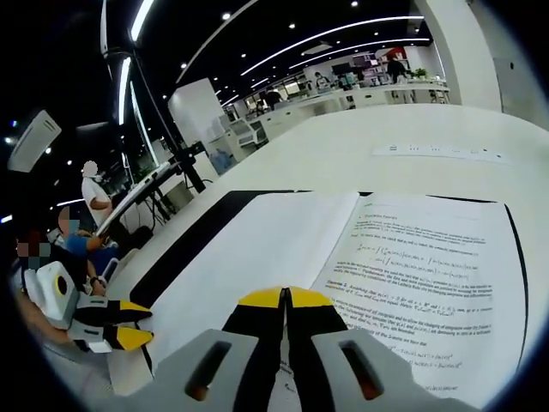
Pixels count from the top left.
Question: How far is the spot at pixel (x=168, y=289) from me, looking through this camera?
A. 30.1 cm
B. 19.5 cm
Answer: B

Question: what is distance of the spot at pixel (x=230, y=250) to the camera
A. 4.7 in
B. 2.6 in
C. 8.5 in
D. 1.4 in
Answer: C

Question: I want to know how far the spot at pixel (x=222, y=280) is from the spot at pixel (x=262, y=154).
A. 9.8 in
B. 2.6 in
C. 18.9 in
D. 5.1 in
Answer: C

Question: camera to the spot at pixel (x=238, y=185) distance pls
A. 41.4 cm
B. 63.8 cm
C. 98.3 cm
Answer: A

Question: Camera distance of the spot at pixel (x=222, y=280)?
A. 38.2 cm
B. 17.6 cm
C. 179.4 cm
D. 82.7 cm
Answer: B

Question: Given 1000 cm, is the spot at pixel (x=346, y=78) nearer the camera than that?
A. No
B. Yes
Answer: B

